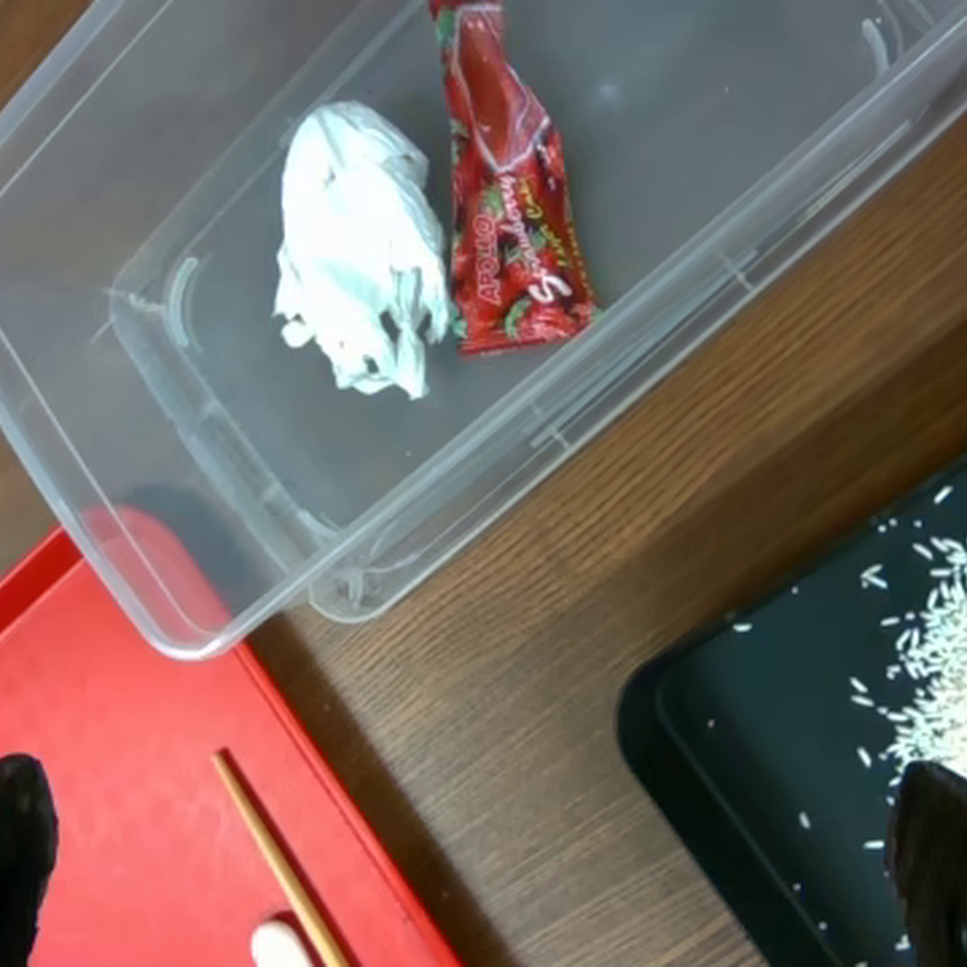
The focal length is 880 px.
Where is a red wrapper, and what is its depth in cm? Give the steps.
Pixel: (522, 286)
Edges: (454, 177), (563, 163)
Span in the image = sqrt((563 - 454)^2 + (177 - 163)^2) = 110 px
Physical span ≈ 4.0 cm
Distance from the camera = focal length * physical span / span in the image = 880 * 4.0 / 110 = 32.0 cm
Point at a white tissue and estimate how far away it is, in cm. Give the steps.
Pixel: (361, 229)
Edges: (358, 387), (373, 111)
Span in the image = sqrt((373 - 358)^2 + (387 - 111)^2) = 276 px
Physical span ≈ 10.0 cm
Distance from the camera = focal length * physical span / span in the image = 880 * 10.0 / 276 = 31.9 cm
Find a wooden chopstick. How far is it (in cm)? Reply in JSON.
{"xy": [296, 890], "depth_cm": 35.3}
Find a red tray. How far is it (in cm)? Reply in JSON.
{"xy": [44, 683], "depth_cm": 39.4}
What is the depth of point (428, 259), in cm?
31.9
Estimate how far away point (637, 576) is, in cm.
31.9
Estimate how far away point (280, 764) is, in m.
0.358
